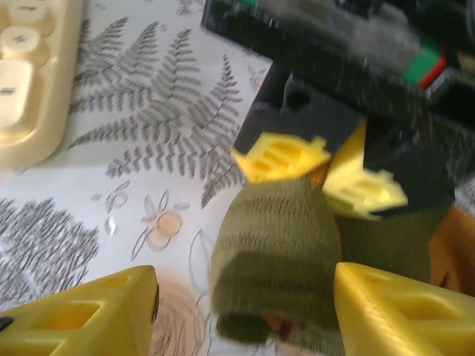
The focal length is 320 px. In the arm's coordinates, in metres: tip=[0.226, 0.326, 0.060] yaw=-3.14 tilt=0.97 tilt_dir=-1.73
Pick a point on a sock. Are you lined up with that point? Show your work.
Sock: pixel (277, 254)
Where the gripper would land, going straight down: (242, 283)
Gap right in the image ≈ 0.010 m
Gap up in the image ≈ 0.009 m
Image right, in the arm's axes = (cos(yaw), sin(yaw)) = (cos(-3.14), sin(-3.14)) = (-1.000, -0.002)
Image up, in the arm's axes = (-sin(yaw), cos(yaw)) = (0.002, -1.000)
Move = gap right × image right + gap up × image up = 0.010 × (-1.000, -0.002) + 0.009 × (0.002, -1.000) = (-0.010, -0.009) m
Goal = tip + move = (0.226, 0.326) + (-0.010, -0.009) = (0.216, 0.317) m
Length of the move = √((-0.010)² + (-0.009)²) = 0.013 m
Lined up (within 0.02 m)? 0.013 < 0.02, so yes
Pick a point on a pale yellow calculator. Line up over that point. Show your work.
Pale yellow calculator: pixel (30, 2)
Where the gripper would land, going straight down: (242, 283)
Gap right in the image ≈ -0.098 m
Gap up in the image ≈ 0.123 m
Image right, in the arm's axes = (cos(yaw), sin(yaw)) = (cos(-3.14), sin(-3.14)) = (-1.000, -0.002)
Image up, in the arm's axes = (-sin(yaw), cos(yaw)) = (0.002, -1.000)
Move = gap right × image right + gap up × image up = -0.098 × (-1.000, -0.002) + 0.123 × (0.002, -1.000) = (0.098, -0.123) m
Goal = tip + move = (0.226, 0.326) + (0.098, -0.123) = (0.324, 0.203) m
Length of the move = √(0.098² + (-0.123)²) = 0.157 m
Lined up before moving (within 0.02 m)? 0.157 ≥ 0.02, so no
